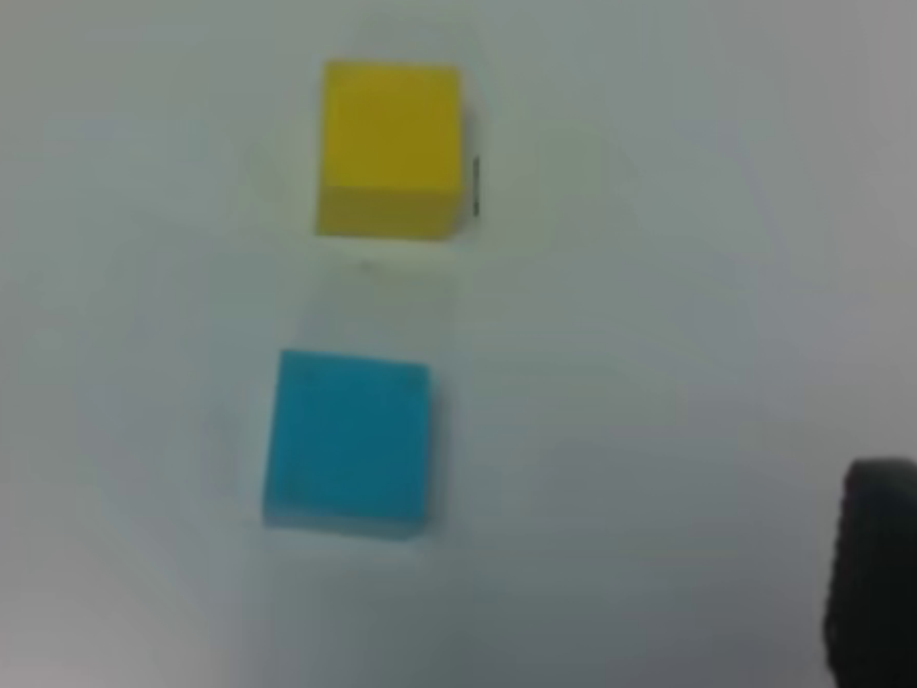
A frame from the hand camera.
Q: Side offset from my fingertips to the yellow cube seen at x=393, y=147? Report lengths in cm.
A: Right: 1.2 centimeters.
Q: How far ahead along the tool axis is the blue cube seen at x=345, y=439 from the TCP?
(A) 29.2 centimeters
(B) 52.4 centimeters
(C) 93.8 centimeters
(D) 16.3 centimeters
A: (D)
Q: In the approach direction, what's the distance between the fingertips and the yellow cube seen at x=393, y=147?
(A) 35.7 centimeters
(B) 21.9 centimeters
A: (B)
